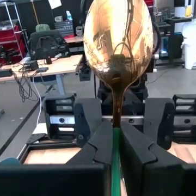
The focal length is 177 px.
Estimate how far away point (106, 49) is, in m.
0.10
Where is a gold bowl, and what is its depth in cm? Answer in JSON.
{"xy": [117, 43], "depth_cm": 9.8}
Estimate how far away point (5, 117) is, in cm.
284.3
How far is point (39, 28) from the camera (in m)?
4.02
